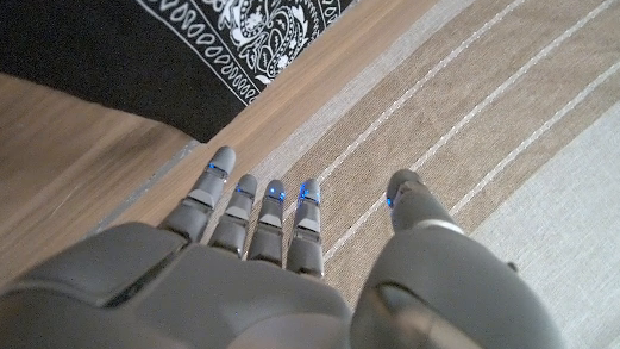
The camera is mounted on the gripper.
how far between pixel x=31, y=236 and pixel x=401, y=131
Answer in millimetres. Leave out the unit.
526
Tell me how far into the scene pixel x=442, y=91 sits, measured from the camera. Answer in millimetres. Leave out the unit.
545
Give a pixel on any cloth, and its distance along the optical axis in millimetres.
x=212, y=47, 157 mm
